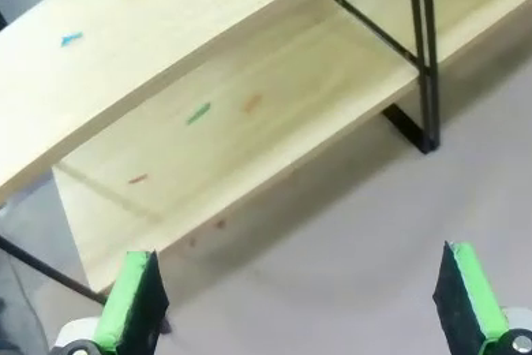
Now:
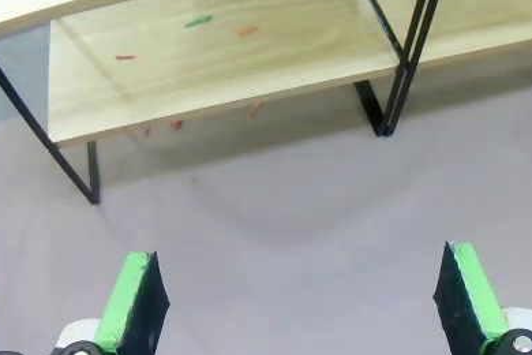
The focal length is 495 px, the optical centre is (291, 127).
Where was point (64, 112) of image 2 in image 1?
[99, 257]
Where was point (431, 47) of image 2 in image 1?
[444, 42]
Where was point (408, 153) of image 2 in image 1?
[463, 159]
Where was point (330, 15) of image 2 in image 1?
[329, 53]
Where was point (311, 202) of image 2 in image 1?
[386, 249]
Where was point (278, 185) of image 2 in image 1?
[346, 245]
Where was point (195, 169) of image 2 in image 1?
[256, 262]
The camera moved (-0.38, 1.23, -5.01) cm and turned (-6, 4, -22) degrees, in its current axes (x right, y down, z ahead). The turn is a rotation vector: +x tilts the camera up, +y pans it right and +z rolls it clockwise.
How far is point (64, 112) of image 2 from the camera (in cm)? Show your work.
Match in image 1: (99, 257)
Lens distortion: too large to triangulate
Estimated depth ≈ 51.0 cm
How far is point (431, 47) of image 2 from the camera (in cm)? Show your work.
Match in image 1: (444, 42)
Lens distortion: too large to triangulate
Estimated depth ≈ 56.0 cm
